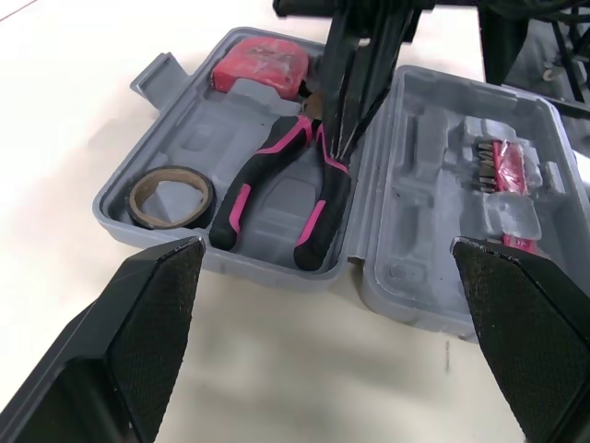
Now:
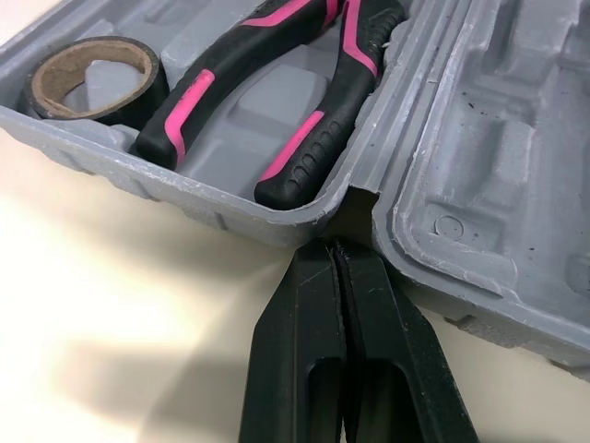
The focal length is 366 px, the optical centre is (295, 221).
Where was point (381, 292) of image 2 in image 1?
on the gripper
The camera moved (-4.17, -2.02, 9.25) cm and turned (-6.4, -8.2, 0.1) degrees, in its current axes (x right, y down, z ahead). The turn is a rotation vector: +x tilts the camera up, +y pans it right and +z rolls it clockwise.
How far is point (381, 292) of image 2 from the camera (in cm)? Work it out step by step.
In image 1: it moves with the camera, so can't triangulate
Estimated depth ≈ 6.5 cm
